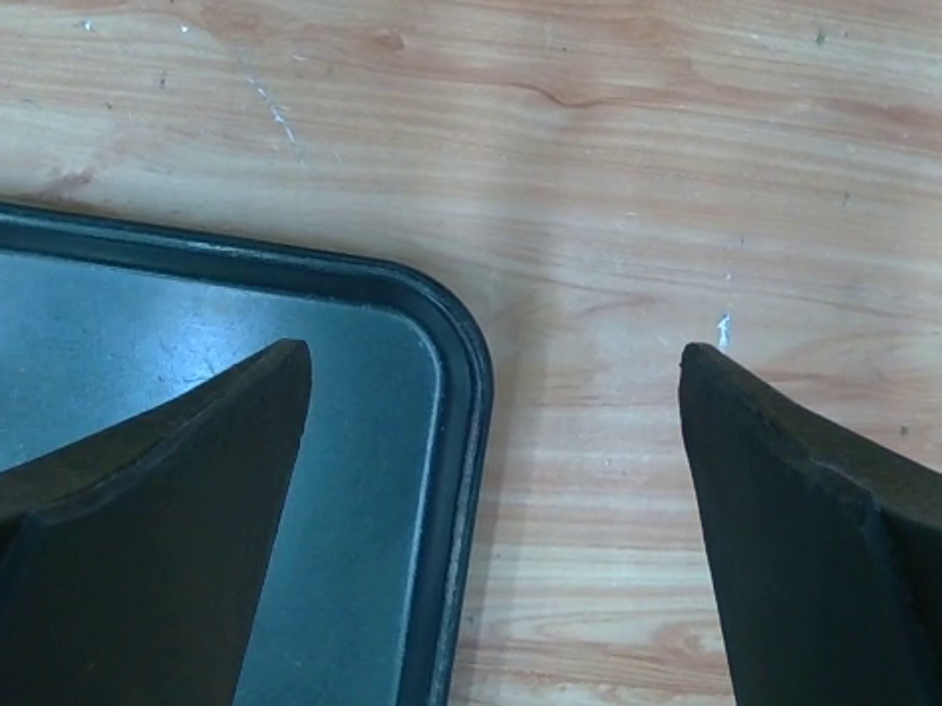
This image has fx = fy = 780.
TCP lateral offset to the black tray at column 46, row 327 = left: 14.1 cm
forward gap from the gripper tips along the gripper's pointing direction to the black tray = 5.6 cm
